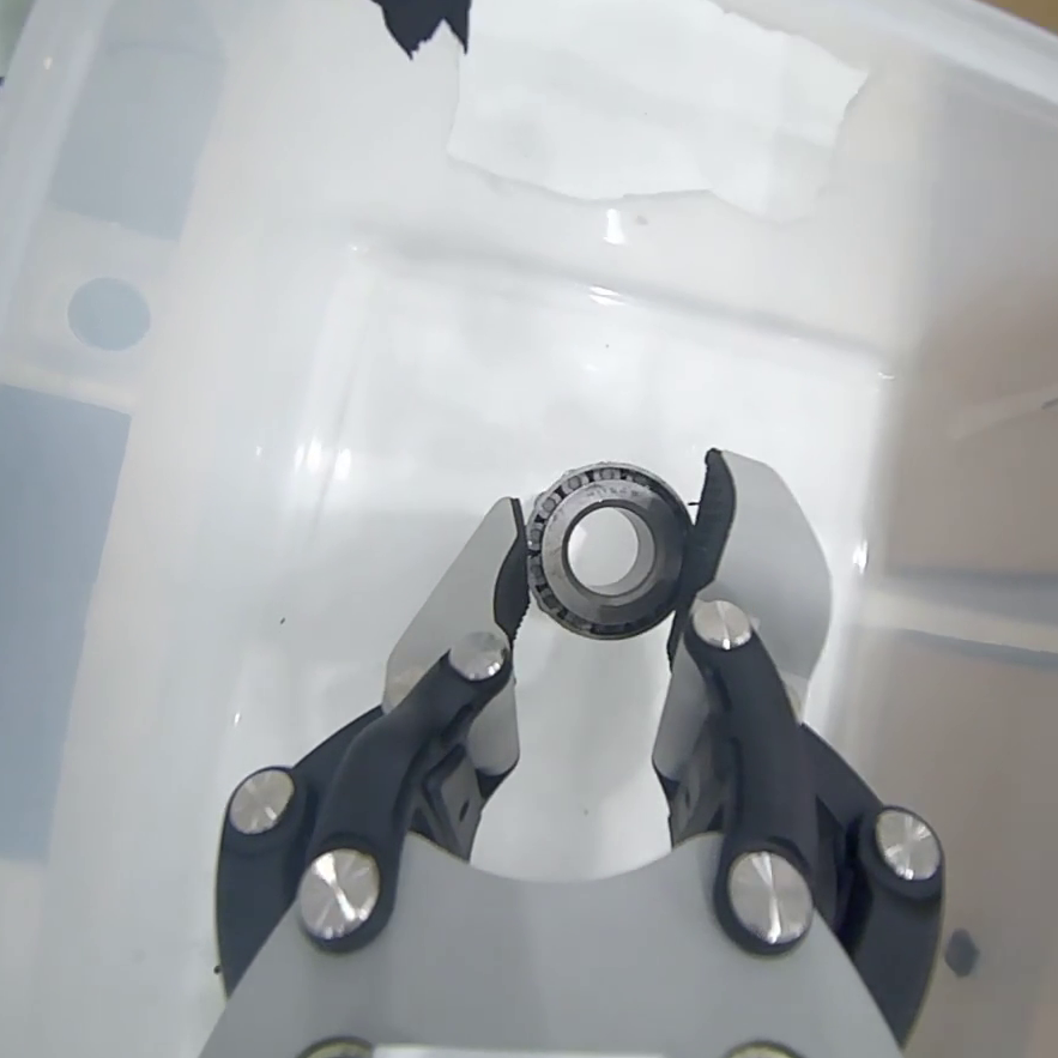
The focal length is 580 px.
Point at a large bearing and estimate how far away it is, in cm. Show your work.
Position in the image: (628, 605)
Opposite edges: (589, 637), (620, 464)
Size in the image = √((620 - 589)² + (637 - 464)²) = 176 px
Actual size ≈ 3.7 cm
Distance from the camera = focal length · actual size / size in the image = 580 · 3.7 / 176 = 12.2 cm
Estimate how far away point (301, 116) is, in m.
0.120
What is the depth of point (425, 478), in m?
0.159
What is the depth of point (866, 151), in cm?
10.3
